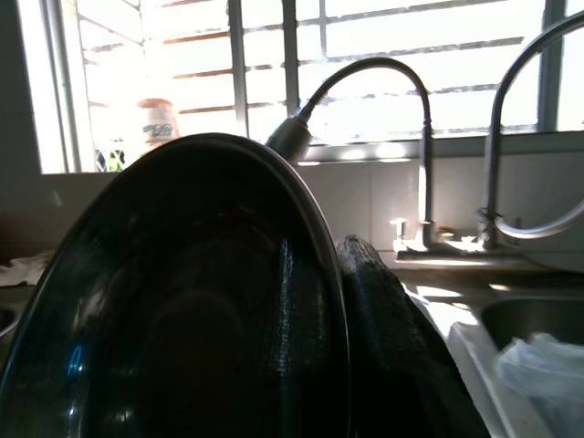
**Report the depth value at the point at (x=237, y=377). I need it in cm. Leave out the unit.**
13.3

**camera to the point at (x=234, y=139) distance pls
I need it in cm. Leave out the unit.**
12.5

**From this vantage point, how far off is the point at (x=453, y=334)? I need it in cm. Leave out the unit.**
40.7

